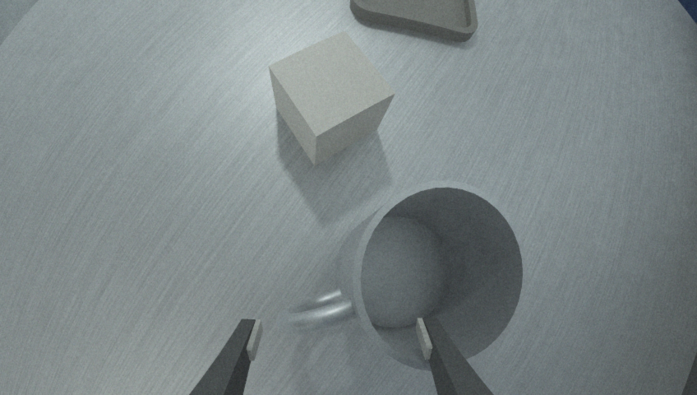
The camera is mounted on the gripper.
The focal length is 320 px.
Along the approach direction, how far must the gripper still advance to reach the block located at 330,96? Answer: 7.6 centimetres
